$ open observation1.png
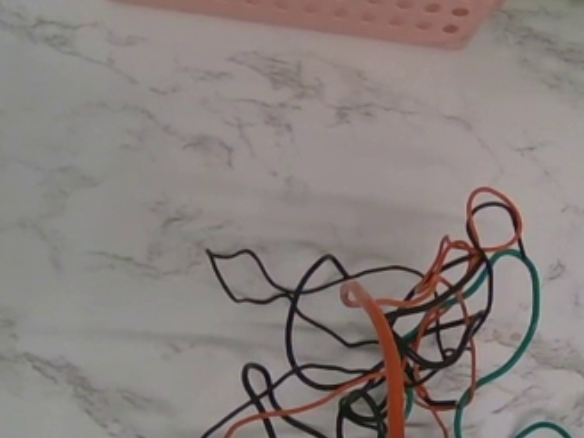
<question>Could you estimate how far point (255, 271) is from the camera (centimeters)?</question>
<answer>About 34 centimeters</answer>
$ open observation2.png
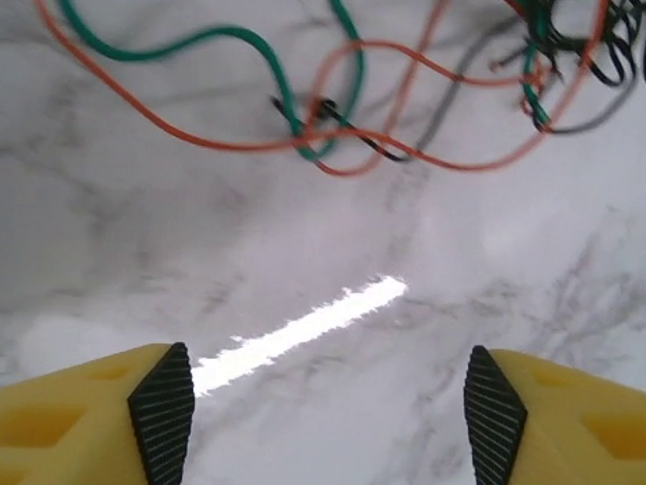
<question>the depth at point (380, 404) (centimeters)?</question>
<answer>About 20 centimeters</answer>
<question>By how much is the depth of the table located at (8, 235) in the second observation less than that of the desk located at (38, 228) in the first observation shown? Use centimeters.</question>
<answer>20 centimeters</answer>
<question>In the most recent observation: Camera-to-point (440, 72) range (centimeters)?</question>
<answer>About 19 centimeters</answer>
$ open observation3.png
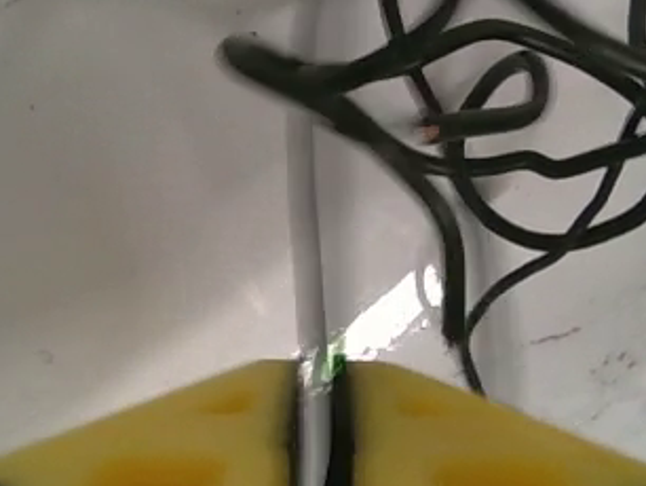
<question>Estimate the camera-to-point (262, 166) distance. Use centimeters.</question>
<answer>About 12 centimeters</answer>
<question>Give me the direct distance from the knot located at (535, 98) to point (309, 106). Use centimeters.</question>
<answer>About 4 centimeters</answer>
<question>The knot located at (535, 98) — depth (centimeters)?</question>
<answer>About 13 centimeters</answer>
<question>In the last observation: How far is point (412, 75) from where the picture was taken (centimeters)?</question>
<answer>About 12 centimeters</answer>
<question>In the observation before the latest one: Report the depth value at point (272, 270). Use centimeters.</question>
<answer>About 17 centimeters</answer>
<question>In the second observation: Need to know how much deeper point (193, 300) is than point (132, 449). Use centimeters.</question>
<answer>About 9 centimeters</answer>
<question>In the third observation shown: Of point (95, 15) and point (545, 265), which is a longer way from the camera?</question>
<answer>Point (545, 265)</answer>
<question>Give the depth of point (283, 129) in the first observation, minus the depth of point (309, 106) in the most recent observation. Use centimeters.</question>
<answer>25 centimeters</answer>
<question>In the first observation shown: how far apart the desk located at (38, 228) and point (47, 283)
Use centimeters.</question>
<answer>About 3 centimeters</answer>
